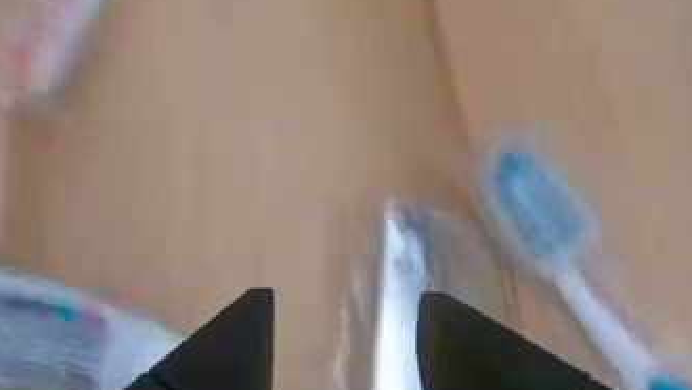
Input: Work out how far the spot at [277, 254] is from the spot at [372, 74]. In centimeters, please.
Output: 6.6 centimeters
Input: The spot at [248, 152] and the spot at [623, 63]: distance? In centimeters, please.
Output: 11.7 centimeters
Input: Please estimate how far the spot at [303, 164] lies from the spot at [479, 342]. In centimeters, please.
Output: 12.0 centimeters
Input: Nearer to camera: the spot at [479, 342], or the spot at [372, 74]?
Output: the spot at [479, 342]
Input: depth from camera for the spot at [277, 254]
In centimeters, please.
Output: 18.5 centimeters
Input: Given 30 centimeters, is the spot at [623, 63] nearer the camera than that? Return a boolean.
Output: true
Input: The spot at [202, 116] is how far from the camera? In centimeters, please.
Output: 20.7 centimeters
